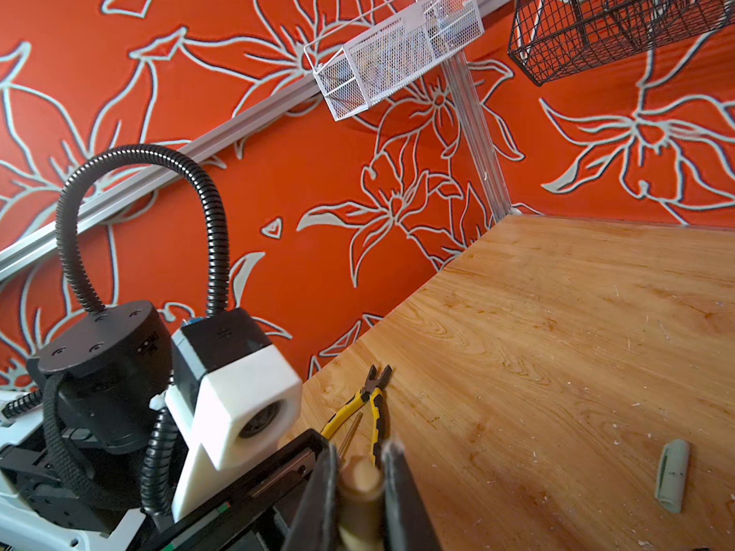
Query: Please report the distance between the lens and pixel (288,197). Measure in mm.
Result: about 640 mm
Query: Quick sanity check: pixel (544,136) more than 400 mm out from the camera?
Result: yes
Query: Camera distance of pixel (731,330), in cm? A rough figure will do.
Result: about 37 cm
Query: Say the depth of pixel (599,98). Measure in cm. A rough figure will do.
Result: about 55 cm
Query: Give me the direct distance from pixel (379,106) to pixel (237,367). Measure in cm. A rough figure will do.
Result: about 66 cm
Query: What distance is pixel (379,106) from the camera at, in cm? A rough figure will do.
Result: about 69 cm
